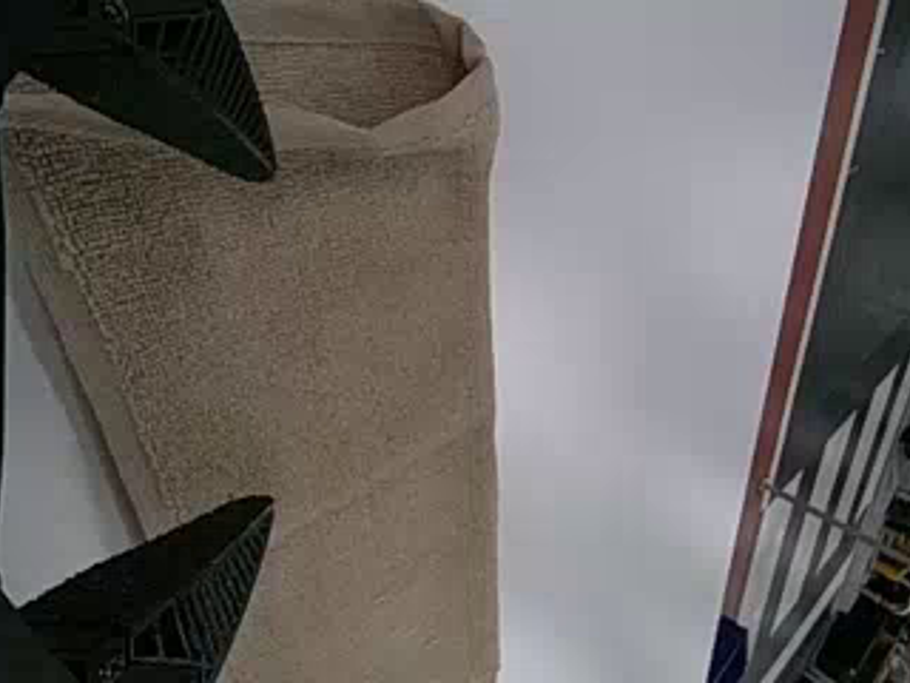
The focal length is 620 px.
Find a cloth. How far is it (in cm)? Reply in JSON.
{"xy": [271, 317], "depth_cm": 22.8}
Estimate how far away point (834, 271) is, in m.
3.184
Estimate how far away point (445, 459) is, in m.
0.327
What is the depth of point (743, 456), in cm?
67.6
